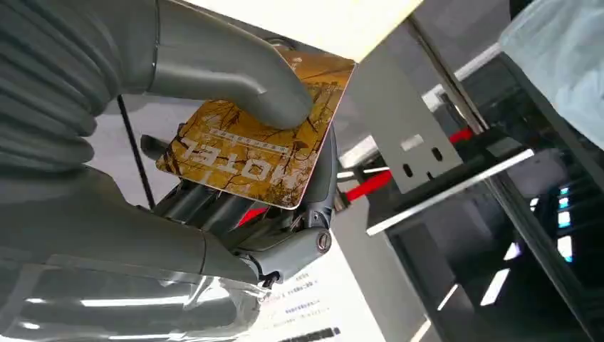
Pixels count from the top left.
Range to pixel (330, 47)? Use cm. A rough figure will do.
about 52 cm

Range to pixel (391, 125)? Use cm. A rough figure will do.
about 104 cm

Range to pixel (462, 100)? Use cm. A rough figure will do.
about 127 cm

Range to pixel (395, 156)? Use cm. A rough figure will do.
about 102 cm

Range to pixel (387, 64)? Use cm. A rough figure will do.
about 109 cm

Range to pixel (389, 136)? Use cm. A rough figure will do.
about 104 cm

